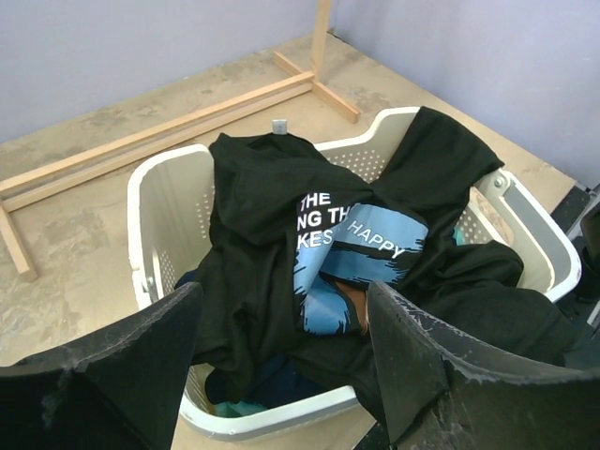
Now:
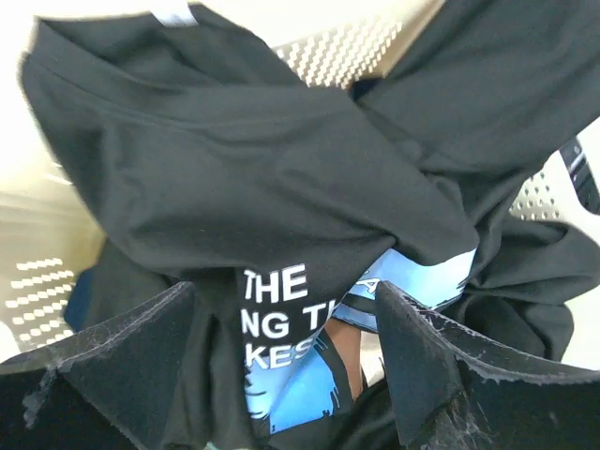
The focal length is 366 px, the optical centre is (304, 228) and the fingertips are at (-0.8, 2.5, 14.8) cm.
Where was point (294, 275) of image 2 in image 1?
[324, 195]
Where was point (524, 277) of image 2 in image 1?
[468, 264]
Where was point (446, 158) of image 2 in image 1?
[410, 203]
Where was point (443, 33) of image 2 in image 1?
[403, 152]
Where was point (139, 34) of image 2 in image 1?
[262, 138]
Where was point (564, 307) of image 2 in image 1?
[498, 282]
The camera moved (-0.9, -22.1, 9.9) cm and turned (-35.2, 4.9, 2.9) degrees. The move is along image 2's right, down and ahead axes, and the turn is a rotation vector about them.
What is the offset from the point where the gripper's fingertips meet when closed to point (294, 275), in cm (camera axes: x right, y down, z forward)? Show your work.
In image 1: (324, 195)
Lens distortion: small
Without the rotation = (324, 195) rotated by (35.2, -4.9, -2.9) degrees = (284, -83)
Disparity in y = -83 - 275 = -358 px
Pixels from centre = -83 - 228 = -311 px
Depth = (focal length · move down - pixels from centre · move ahead) / disparity = (366 · (-22.1) - (-311) · 9.9) / (-358) = (-8088.6 - (-3078.9)) / (-358) = -5009.7 / (-358) = 14.0 cm
Right of the camera = (x - centre x) · depth / focal length = (294 - 304) · 14.0 / 366 = -0.4 cm
Down from the camera = (y - centre y) · depth / focal length = (275 - 228) · 14.0 / 366 = 1.8 cm
From the fingertips = (right, down, depth) - fingertips = (-0.4, 1.8, 14.0) - (-0.8, 2.5, 14.8) = (0.4, -0.7, -0.8) cm
Between the fingers? maybe
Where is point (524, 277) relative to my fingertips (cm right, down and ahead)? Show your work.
In image 1: (468, 264)
Lens distortion: small
Without the rotation = (468, 264) rotated by (35.2, -4.9, -2.9) degrees = (448, 14)
Disparity in y = 14 - 277 = -263 px
Pixels from centre = 14 - 228 = -214 px
Depth = (focal length · move down - pixels from centre · move ahead) / disparity = (366 · (-22.1) - (-214) · 9.9) / (-263) = (-8088.6 - (-2118.6)) / (-263) = -5970 / (-263) = 22.7 cm
Right of the camera ≈ 13.8 cm
Down from the camera ≈ 3.1 cm
From the fingertips = (right, down, depth) - fingertips = (13.8, 3.1, 22.7) - (-0.8, 2.5, 14.8) = (14.6, 0.6, 7.9) cm
Between the fingers? no
